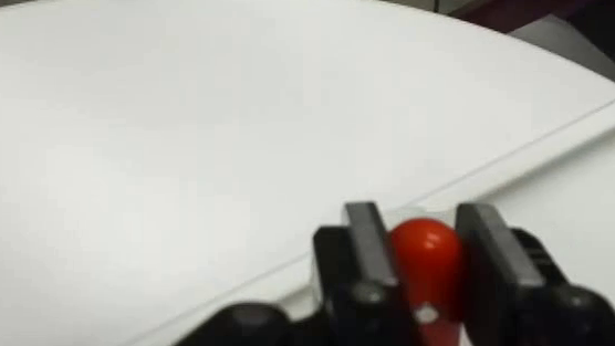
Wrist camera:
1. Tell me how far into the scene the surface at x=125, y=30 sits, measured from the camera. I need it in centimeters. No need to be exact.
37 centimeters.
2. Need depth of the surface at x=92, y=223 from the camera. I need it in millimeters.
349 millimeters.
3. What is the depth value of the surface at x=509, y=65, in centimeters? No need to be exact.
44 centimeters.
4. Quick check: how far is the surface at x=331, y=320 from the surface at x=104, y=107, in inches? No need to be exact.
10 inches.
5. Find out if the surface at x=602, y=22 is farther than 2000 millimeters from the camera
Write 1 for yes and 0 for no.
0
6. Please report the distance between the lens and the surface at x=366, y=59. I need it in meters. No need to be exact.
0.41 meters.
